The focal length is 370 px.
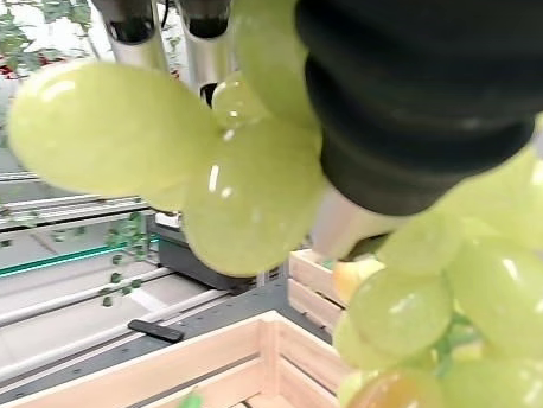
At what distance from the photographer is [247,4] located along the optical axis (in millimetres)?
72

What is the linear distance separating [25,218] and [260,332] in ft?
1.737

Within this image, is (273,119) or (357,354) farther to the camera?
(357,354)

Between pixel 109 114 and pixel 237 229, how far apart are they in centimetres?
3.8

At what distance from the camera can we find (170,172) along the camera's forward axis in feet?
0.285

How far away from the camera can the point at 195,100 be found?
89mm

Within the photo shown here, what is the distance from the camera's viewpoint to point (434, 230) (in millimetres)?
91

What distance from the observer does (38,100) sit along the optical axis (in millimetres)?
77

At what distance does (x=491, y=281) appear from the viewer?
94mm

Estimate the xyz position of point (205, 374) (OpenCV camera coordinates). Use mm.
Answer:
(-92, 239, 504)

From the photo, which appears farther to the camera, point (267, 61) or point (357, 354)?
point (357, 354)

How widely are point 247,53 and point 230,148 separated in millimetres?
20

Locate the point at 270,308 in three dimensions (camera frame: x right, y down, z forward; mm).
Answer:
(-1, 229, 793)

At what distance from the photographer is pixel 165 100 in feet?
0.277

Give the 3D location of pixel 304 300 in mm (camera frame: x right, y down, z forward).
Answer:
(70, 208, 788)

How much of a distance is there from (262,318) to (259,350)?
0.050 meters

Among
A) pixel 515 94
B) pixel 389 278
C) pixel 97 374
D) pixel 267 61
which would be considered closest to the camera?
pixel 515 94

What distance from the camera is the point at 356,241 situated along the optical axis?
0.080 m

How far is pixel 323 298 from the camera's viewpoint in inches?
29.18

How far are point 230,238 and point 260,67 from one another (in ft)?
0.129

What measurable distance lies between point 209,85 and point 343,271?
0.272ft

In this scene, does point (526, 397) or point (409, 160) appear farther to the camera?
point (526, 397)

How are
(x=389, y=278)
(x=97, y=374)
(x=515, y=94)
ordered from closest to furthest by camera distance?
(x=515, y=94)
(x=389, y=278)
(x=97, y=374)
